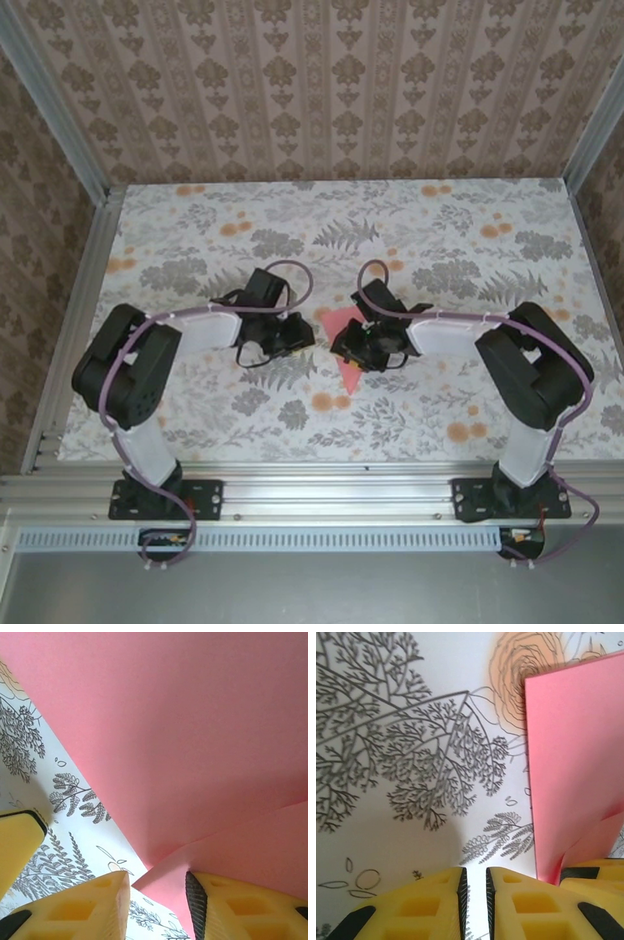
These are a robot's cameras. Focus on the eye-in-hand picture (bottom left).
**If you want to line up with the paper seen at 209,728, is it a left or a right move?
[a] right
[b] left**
a

